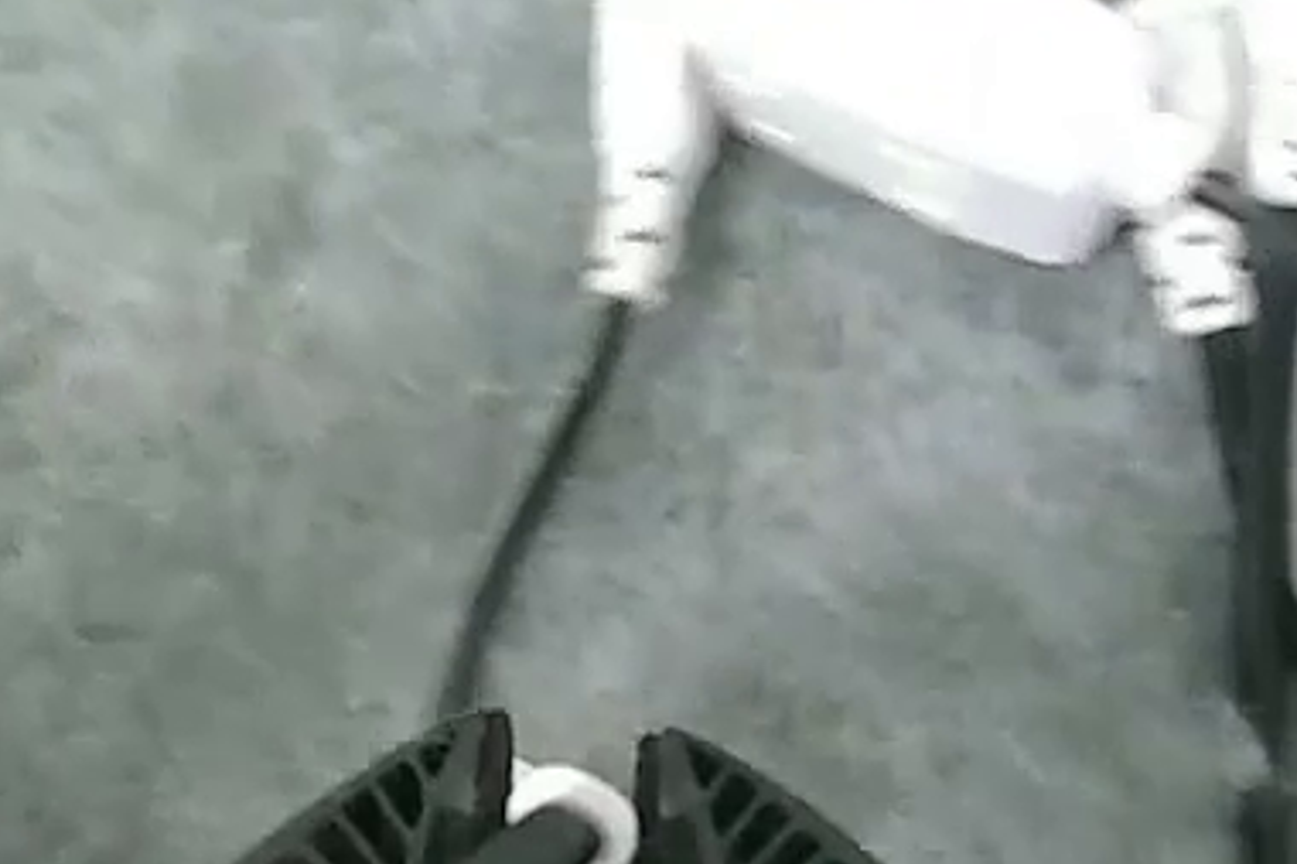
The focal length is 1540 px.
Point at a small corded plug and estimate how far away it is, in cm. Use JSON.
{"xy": [653, 110], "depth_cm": 18.3}
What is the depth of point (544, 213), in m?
0.196
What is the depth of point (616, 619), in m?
0.190
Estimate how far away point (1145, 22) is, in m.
0.181
